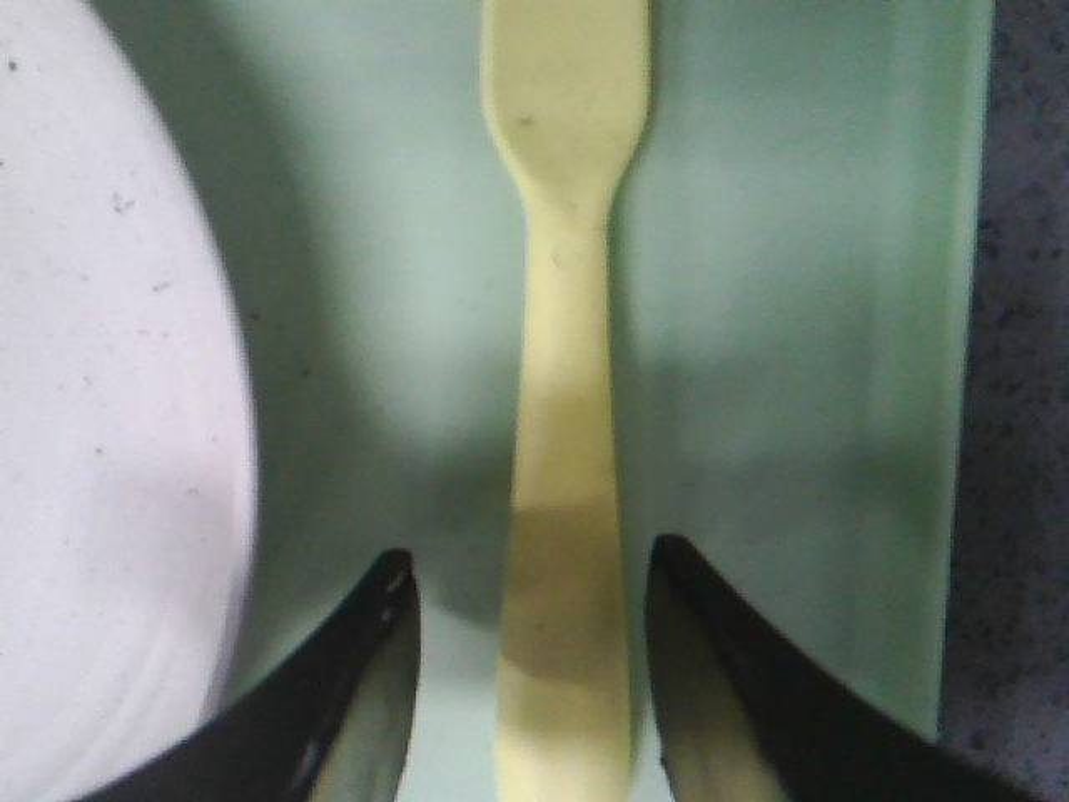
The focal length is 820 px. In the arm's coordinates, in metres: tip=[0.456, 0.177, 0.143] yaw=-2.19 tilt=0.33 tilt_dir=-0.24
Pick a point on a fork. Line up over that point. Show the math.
Fork: pixel (565, 418)
Where the gripper would land: (558, 583)
Gap right in the picture ≈ 0.001 m
Gap up in the picture ≈ 0.026 m
Picture right, in the arm's axes = (cos(yaw), sin(yaw)) = (cos(-2.19), sin(-2.19)) = (-0.580, -0.814)
Picture up, in the arm's axes = (-sin(yaw), cos(yaw)) = (0.814, -0.580)
Move = gap right × picture right + gap up × picture up = 0.001 × (-0.580, -0.814) + 0.026 × (0.814, -0.580) = (0.021, -0.016) m
Goal = tip + move = (0.456, 0.177) + (0.021, -0.016) = (0.477, 0.161) m
Distance to move = √(0.021² + (-0.016)²) = 0.026 m
Already lined up (within 0.02 m)? 0.026 ≥ 0.02, so no
